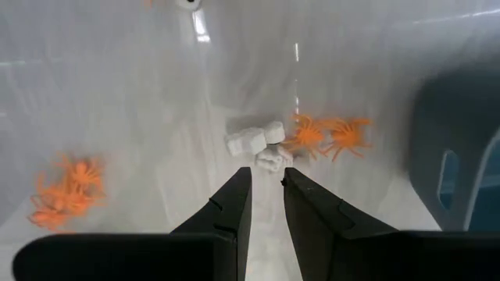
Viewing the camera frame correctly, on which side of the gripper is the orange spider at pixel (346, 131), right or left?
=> right
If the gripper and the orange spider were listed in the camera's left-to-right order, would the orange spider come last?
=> yes
